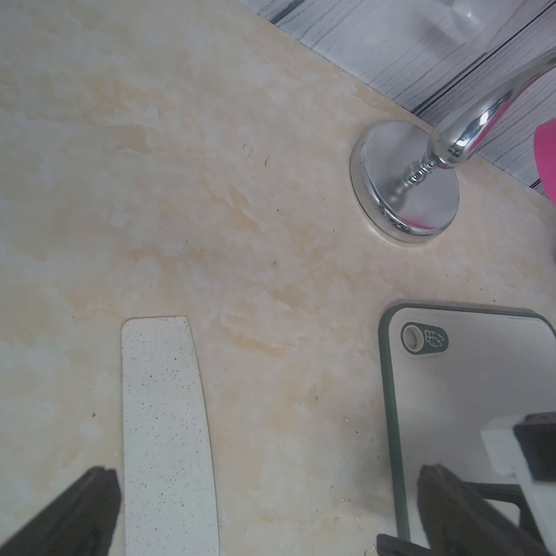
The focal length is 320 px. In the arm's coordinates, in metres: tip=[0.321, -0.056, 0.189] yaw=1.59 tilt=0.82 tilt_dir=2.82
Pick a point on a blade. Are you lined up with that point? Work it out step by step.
Blade: at (165, 437)
Going straight down, the gripper lands at: (175, 414)
Offset right in the image ≈ -0.006 m
Offset up in the image ≈ -0.015 m
Image right, in the arm's axes = (cos(yaw), sin(yaw)) = (cos(1.59), sin(1.59)) = (-0.019, 1.000)
Image up, in the arm's axes = (-sin(yaw), cos(yaw)) = (-1.000, -0.019)
Move = offset right * image right + offset up * image up = -0.006 * (-0.019, 1.000) + (-0.015) * (-1.000, -0.019) = (0.015, -0.006) m
New position = tip + move = (0.321, -0.056) + (0.015, -0.006) = (0.336, -0.062) m
Distance to move = sqrt(0.015^2 + (-0.006)^2) = 0.016 m
Lined up (within 0.02 m)? 0.016 < 0.02, so yes
